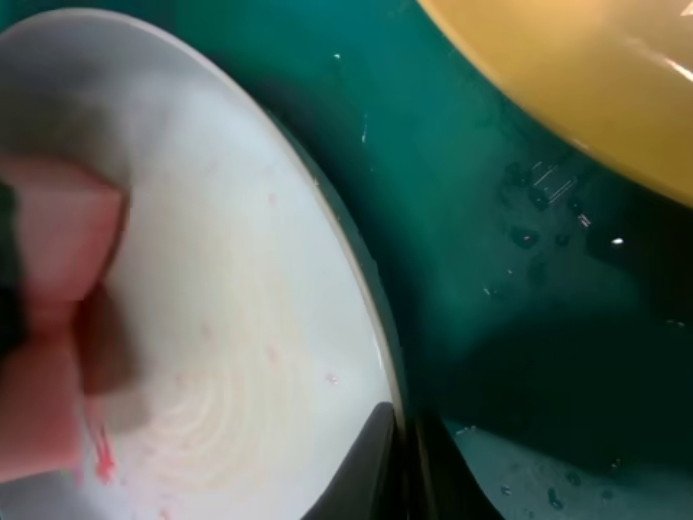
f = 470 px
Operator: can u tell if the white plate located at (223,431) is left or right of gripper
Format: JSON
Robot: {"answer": "left"}
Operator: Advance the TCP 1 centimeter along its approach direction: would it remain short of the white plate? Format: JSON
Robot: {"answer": true}
